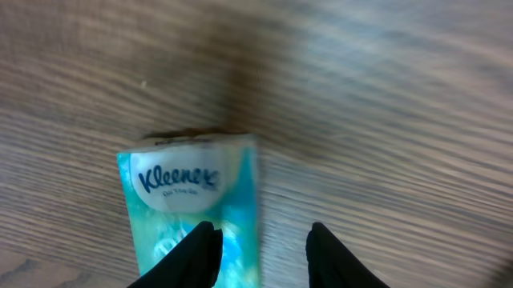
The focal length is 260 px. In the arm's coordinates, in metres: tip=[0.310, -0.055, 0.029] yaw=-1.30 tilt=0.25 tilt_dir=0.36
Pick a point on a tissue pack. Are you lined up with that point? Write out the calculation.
Tissue pack: pixel (188, 201)
Spot straight below the gripper: (255, 215)
Offset right in the image ≈ -0.026 m
Offset up in the image ≈ 0.009 m
Image right, in the arm's axes = (cos(yaw), sin(yaw)) = (cos(-1.30), sin(-1.30)) = (0.267, -0.964)
Image up, in the arm's axes = (-sin(yaw), cos(yaw)) = (0.964, 0.267)
Move = offset right × image right + offset up × image up = -0.026 × (0.267, -0.964) + 0.009 × (0.964, 0.267) = (0.002, 0.027) m
New position = tip + move = (0.310, -0.055) + (0.002, 0.027) = (0.312, -0.028) m
Distance to move = √(0.002² + 0.027²) = 0.027 m
Lined up (within 0.02 m)? 0.027 ≥ 0.02, so no
